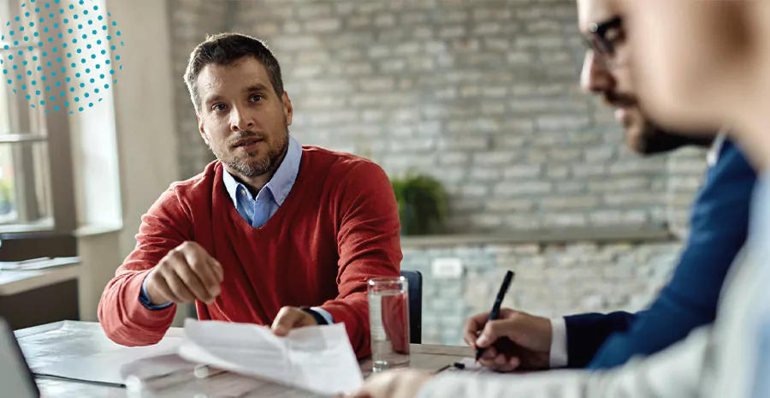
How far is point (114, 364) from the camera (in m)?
1.416
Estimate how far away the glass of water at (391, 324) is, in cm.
125.9
